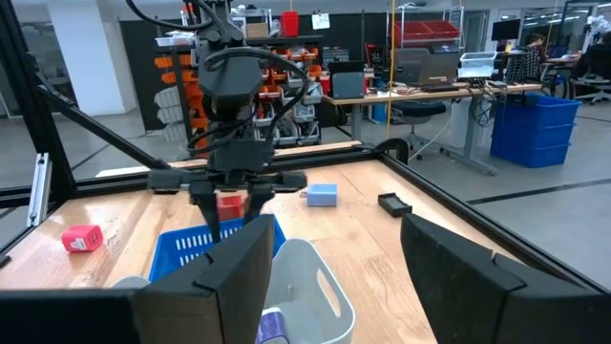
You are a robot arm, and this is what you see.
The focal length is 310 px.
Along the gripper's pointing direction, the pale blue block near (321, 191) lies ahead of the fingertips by 0.415 meters.
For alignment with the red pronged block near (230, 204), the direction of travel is left.
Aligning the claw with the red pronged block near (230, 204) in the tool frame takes 0.143 meters left and 0.178 meters down.
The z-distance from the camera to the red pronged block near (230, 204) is 0.530 meters.
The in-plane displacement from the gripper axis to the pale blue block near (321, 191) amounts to 0.015 meters right and 0.169 meters down.
